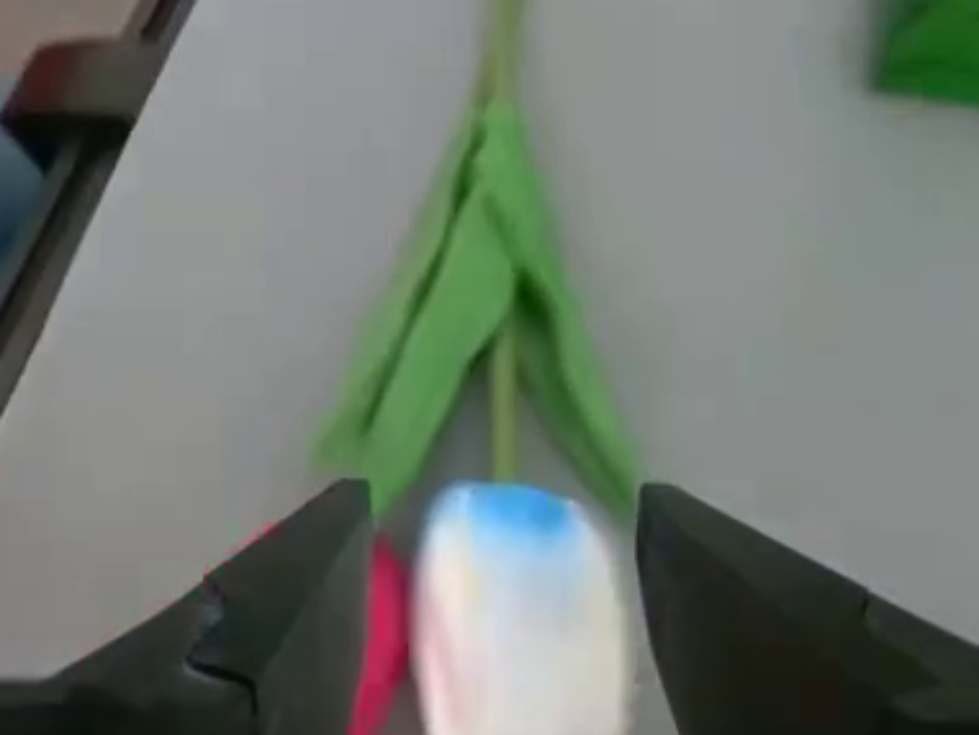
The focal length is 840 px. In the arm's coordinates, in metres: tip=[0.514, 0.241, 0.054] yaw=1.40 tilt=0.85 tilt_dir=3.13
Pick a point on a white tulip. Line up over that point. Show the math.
White tulip: pixel (512, 628)
Spot straight below the gripper: (530, 566)
Error right in the picture ≈ -0.004 m
Error up in the picture ≈ -0.009 m
Picture right, in the arm's axes = (cos(yaw), sin(yaw)) = (cos(1.40), sin(1.40)) = (0.170, 0.985)
Picture up, in the arm's axes = (-sin(yaw), cos(yaw)) = (-0.985, 0.170)
Move = error right × picture right + error up × picture up = -0.004 × (0.170, 0.985) + (-0.009) × (-0.985, 0.170) = (0.008, -0.005) m
New position = tip + move = (0.514, 0.241) + (0.008, -0.005) = (0.522, 0.236) m
Length of the move = √(0.008² + (-0.005)²) = 0.009 m
Lined up to begin with (within 0.02 m)? 0.009 < 0.02, so yes
